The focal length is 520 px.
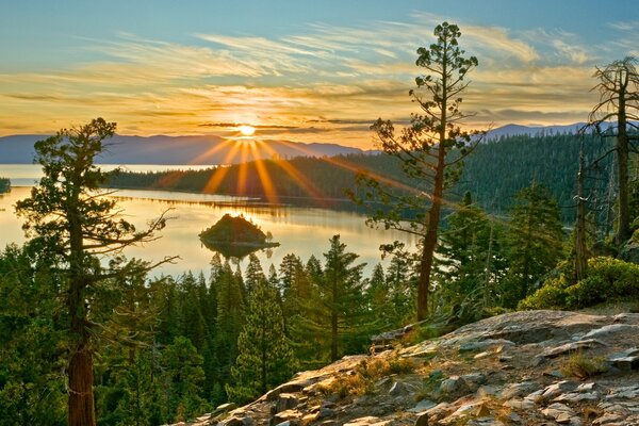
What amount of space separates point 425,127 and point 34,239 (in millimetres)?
15270

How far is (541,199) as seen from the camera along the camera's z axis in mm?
37781

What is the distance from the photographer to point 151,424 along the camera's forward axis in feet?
128

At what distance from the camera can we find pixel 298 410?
33.2 ft

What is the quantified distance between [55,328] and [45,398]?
613 cm

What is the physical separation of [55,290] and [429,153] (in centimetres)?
1509

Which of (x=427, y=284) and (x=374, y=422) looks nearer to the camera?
(x=374, y=422)

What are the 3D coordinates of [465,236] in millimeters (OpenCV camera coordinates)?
(10180, 1666, 35844)

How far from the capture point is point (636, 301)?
14492 mm

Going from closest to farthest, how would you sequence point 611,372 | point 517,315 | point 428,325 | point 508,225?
point 611,372 → point 517,315 → point 428,325 → point 508,225

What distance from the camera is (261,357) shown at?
3394 centimetres

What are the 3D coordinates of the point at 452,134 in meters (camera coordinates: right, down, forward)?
(5.49, -3.24, 21.34)

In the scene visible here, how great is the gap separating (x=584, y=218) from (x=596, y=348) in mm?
8958

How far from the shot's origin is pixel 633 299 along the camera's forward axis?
14805 mm

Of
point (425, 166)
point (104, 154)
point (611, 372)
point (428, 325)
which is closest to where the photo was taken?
point (611, 372)

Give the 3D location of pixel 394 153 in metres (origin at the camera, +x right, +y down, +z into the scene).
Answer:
(3.27, -2.58, 22.48)

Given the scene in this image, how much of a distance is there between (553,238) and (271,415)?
104 feet

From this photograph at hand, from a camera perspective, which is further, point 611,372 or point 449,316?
point 449,316

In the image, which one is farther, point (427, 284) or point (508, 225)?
point (508, 225)

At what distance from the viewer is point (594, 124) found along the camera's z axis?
23781mm

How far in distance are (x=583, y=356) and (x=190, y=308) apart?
2575 inches

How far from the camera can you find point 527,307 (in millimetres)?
16812

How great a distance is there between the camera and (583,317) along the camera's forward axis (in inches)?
462
